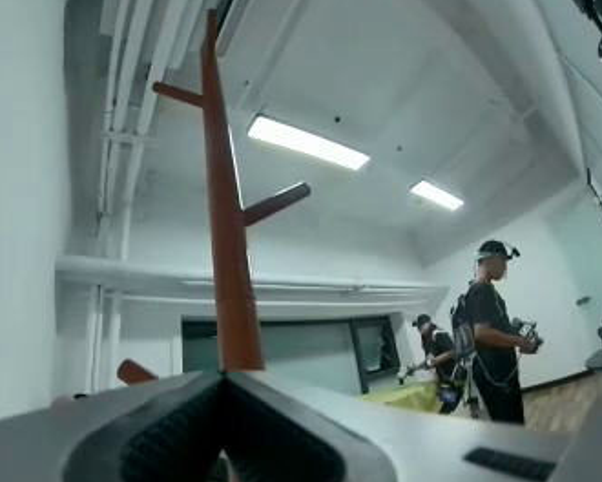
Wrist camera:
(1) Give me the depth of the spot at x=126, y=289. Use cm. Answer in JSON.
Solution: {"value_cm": 183}
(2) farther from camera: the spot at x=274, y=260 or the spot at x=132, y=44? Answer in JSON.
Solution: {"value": "spot at x=274, y=260"}
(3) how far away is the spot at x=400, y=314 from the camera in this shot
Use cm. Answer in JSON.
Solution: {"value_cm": 423}
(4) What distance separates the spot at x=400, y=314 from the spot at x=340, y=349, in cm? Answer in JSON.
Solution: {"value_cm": 130}
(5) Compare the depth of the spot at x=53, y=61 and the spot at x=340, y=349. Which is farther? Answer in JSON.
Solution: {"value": "spot at x=340, y=349"}
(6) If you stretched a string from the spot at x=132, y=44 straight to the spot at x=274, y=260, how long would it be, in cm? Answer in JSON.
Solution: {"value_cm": 238}
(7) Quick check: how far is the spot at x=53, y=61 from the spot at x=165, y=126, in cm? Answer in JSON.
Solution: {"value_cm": 127}
